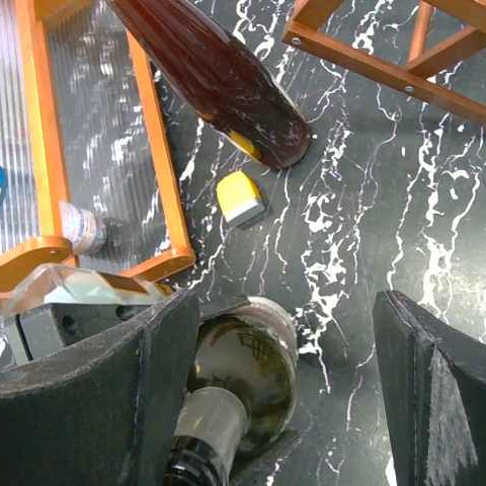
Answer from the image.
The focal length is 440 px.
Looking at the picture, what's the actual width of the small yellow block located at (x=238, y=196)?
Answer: ~46 millimeters
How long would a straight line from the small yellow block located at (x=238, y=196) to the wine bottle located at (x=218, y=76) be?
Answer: ~161 millimeters
